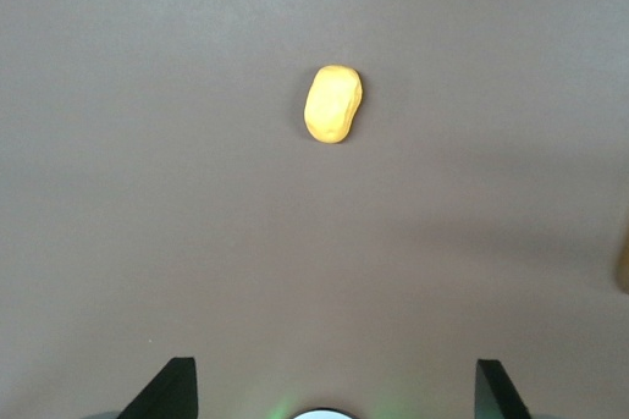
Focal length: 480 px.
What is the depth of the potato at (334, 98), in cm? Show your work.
Actual span ~ 9.7 cm
Endpoints: (317, 141), (347, 66)
Span in the image = sqrt((347 - 317)**2 + (141 - 66)**2) = 81 px
Depth = focal length * actual span / span in the image = 480 * 9.7 / 81 = 57.5 cm
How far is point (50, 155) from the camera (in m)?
0.646
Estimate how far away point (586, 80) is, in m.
0.573
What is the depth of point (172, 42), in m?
0.591
